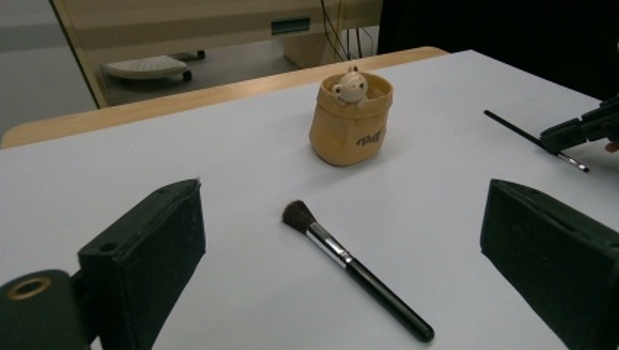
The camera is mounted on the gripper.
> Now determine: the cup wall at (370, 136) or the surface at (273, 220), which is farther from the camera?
Of the cup wall at (370, 136) and the surface at (273, 220), the one sitting further away is the cup wall at (370, 136).
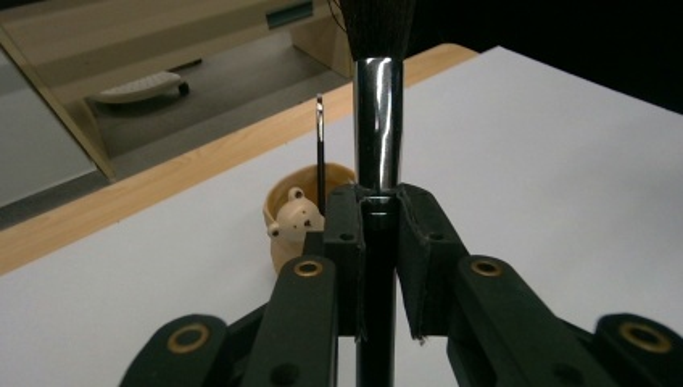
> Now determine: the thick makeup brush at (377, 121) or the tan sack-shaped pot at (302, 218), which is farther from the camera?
Of the thick makeup brush at (377, 121) and the tan sack-shaped pot at (302, 218), the one sitting further away is the tan sack-shaped pot.
